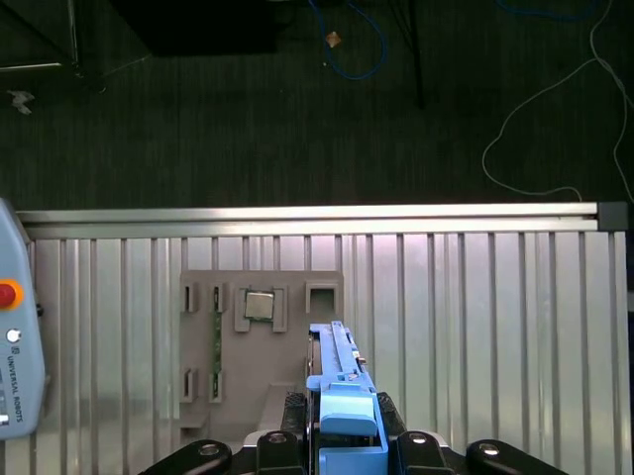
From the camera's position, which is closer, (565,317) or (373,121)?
(565,317)

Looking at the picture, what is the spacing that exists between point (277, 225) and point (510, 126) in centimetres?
118.1

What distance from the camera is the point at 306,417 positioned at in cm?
13.0

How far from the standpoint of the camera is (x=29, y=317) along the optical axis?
46.3 cm

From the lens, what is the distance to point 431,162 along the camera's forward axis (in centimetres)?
134.7

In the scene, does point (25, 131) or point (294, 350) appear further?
point (25, 131)

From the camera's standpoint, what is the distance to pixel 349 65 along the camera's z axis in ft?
4.43

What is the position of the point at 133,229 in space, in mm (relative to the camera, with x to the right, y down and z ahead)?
(-238, -17, 504)

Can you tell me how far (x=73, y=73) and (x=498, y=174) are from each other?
1.43m

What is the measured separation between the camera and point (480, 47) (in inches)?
53.57

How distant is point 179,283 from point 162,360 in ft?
0.33

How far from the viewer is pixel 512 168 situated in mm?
1353

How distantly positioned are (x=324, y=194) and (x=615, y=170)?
1.03 metres

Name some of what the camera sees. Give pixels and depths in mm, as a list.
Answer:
- disk (343, 395): 129 mm
- pendant (19, 346): 462 mm
- fixture (252, 357): 491 mm
- tabletop (475, 327): 506 mm

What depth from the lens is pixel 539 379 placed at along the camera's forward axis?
1.659 ft

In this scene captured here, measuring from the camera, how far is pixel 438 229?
1.664 feet

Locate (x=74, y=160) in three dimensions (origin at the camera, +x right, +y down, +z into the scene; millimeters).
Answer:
(-831, -278, 1329)
